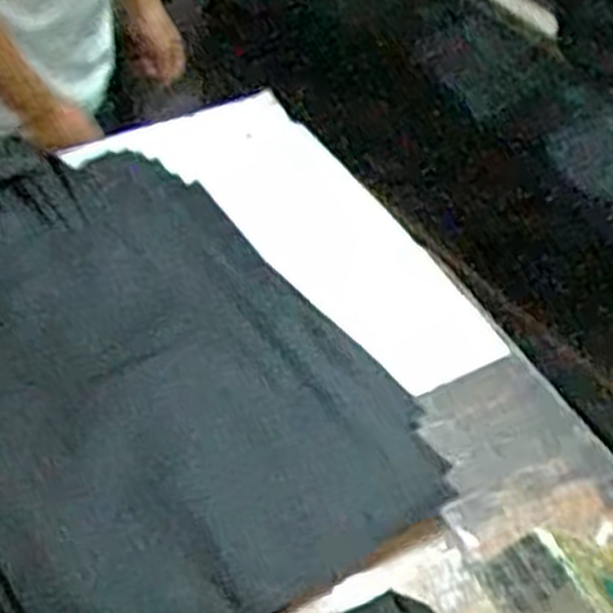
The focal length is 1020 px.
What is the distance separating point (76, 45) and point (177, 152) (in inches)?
7.88

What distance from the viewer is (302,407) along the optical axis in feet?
3.194

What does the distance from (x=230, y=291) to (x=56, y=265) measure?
0.579 ft

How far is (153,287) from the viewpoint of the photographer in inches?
39.15

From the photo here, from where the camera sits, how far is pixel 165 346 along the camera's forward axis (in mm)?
967

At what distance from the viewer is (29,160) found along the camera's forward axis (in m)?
1.046

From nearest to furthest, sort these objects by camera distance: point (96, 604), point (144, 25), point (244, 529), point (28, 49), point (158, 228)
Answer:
point (96, 604) < point (244, 529) < point (158, 228) < point (28, 49) < point (144, 25)

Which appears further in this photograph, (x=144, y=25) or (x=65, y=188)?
(x=144, y=25)

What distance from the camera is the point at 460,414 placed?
1007 mm

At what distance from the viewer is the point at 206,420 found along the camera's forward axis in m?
0.945

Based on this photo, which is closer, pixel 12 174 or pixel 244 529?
pixel 244 529

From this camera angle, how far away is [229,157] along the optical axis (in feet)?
4.196

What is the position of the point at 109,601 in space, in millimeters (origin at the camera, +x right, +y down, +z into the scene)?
(-162, 243, 816)

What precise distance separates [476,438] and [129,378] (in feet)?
1.116

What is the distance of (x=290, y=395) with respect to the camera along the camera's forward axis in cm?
97.7

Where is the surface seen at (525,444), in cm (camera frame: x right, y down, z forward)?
(21.2, 13.4, 99.3)

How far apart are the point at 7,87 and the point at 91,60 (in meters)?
0.166

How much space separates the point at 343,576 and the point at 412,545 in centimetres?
6.9

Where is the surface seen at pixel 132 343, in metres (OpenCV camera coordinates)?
(-0.166, 0.035, 0.964)

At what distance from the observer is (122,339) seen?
3.167ft

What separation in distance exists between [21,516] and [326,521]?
27.3 cm

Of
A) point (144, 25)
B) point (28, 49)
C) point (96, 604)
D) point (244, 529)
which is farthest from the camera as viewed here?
point (144, 25)
